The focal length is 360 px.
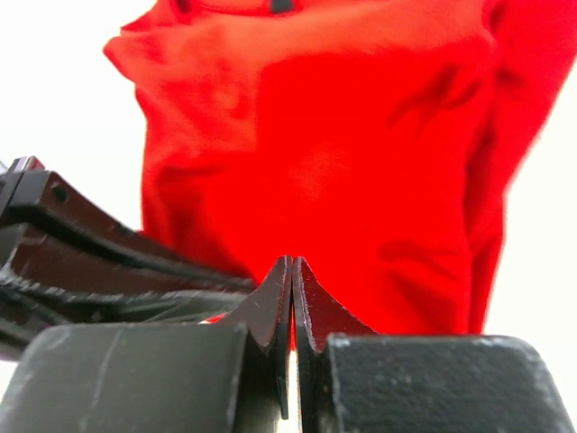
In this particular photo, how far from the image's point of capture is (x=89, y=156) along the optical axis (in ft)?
1.142

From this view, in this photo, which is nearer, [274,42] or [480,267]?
[480,267]

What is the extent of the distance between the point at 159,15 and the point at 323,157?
0.155 meters

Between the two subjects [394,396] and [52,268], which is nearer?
[394,396]

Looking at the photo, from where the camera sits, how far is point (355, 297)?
19.4 cm

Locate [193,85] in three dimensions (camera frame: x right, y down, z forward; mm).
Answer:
(-63, -84, 217)

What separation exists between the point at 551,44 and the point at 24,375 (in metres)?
0.179

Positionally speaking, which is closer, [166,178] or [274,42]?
[274,42]

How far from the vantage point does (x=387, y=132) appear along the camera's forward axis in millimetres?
180

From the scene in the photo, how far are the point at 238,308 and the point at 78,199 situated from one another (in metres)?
0.116

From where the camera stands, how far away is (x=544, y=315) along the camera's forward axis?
0.489 feet

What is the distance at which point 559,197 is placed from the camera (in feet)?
0.452

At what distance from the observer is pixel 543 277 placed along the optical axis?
0.146 m

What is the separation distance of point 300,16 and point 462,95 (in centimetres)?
9.2

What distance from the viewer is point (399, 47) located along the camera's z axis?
162 millimetres

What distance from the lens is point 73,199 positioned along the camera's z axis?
160mm

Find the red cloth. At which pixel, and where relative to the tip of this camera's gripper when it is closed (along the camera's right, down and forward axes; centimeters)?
(361, 162), offset (3.6, -4.9, 3.8)

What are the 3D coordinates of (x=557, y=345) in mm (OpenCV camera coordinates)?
(111, 52, 148)
